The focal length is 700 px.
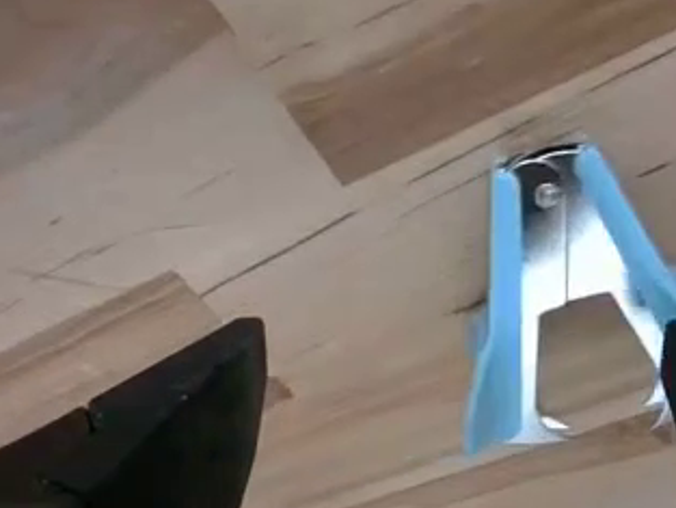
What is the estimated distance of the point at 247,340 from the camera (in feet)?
0.32

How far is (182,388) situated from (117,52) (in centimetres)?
6.5

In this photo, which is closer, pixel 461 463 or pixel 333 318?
pixel 333 318

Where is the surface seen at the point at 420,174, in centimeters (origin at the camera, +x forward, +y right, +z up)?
(12.9, 1.5, 1.5)

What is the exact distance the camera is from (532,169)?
12.2 cm

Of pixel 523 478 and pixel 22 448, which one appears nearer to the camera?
pixel 22 448

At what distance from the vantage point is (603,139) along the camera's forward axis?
0.12 meters

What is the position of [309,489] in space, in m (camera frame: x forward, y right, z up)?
(0.189, -0.007, -0.063)

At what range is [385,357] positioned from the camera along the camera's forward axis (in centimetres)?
15.8

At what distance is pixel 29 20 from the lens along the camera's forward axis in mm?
117

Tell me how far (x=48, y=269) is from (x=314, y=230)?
5.6 centimetres

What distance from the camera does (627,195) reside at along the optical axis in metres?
0.13

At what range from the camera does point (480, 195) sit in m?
0.13

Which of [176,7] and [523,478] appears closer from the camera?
[176,7]

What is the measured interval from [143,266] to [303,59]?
0.187ft

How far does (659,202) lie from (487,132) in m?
0.04

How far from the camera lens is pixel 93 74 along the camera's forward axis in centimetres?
12.2
